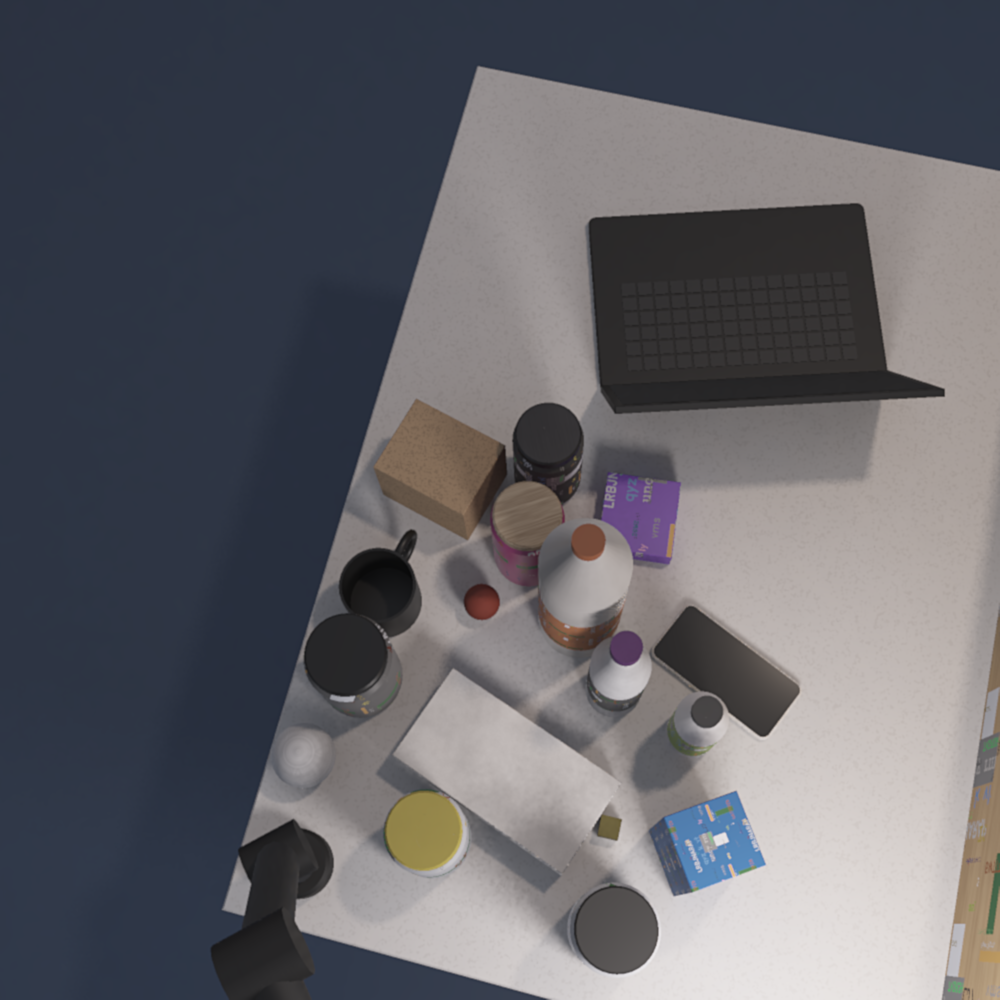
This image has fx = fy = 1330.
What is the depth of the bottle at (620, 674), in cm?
130.7
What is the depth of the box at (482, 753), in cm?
135.6
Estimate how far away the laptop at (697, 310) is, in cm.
155.2
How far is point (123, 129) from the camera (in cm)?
259.4
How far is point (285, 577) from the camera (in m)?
2.31
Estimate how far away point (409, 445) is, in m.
1.42
